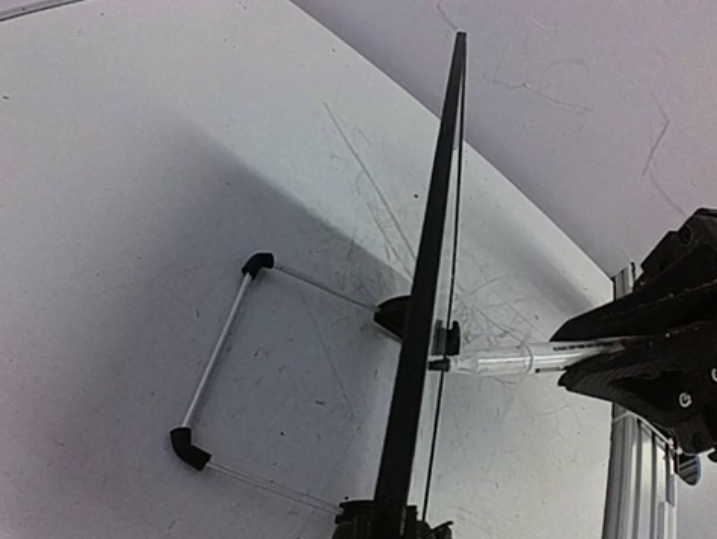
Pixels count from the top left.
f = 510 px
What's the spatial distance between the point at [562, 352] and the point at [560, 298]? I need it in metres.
0.446 m

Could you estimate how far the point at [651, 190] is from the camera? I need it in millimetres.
623 mm

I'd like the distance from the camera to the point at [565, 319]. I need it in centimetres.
54.9 cm

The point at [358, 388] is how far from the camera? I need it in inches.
13.4 in

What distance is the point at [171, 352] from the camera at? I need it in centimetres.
28.5 cm

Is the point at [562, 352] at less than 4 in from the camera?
no

